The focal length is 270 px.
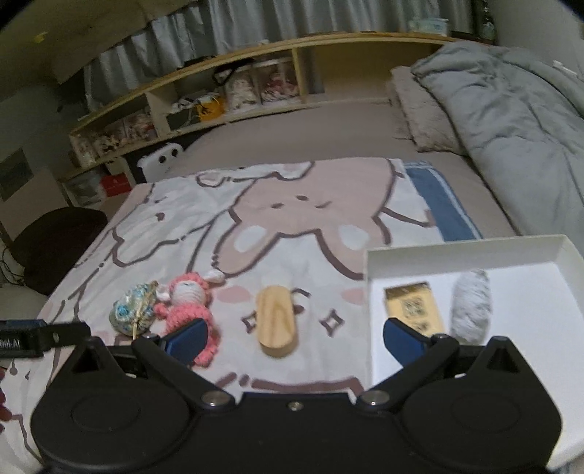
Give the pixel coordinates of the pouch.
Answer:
[133, 310]

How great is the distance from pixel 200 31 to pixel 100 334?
1.51 metres

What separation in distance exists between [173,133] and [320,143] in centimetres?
80.3

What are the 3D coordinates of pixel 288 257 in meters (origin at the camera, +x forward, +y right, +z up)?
(0.404, -0.014, -0.007)

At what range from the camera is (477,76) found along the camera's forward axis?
0.50m

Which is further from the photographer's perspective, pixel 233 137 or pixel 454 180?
pixel 233 137

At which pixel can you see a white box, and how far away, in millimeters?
[463, 252], 297 millimeters

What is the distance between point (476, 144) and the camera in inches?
19.10

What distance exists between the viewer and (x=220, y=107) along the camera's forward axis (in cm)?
110.8

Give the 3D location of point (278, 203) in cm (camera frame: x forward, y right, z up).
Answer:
(51.6, -3.8, 9.5)

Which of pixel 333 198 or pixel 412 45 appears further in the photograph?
pixel 412 45

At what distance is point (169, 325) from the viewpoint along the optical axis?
28.1 cm

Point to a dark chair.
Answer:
(55, 241)

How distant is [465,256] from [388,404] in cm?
31.4

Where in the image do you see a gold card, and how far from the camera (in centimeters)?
[415, 310], 26.4 centimeters

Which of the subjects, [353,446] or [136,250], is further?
[136,250]

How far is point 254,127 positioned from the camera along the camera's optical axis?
0.94 metres

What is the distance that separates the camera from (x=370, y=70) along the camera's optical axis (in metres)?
1.05

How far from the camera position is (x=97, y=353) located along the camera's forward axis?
6.4cm

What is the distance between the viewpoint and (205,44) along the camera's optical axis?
1076 mm

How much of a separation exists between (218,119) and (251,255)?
0.97 metres
